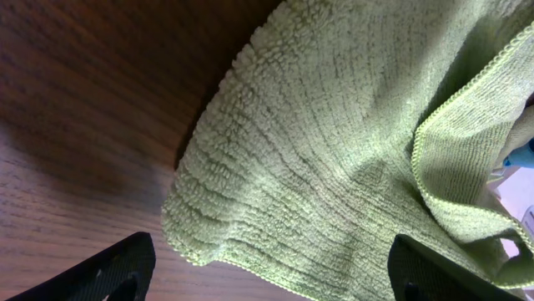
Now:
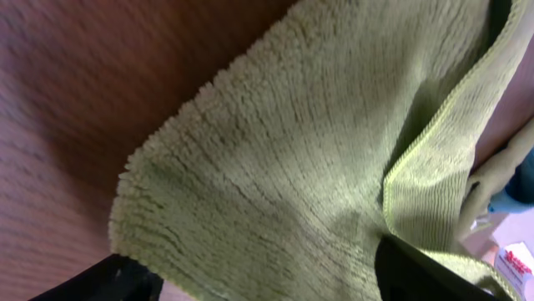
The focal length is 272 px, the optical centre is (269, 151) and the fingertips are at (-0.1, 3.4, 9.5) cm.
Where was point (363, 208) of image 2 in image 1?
[390, 157]
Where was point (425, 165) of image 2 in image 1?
[466, 116]
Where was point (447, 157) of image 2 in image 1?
[493, 108]
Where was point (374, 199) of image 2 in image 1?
[403, 148]
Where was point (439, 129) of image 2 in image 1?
[491, 78]
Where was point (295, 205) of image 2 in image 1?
[326, 160]
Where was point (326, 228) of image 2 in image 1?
[349, 177]
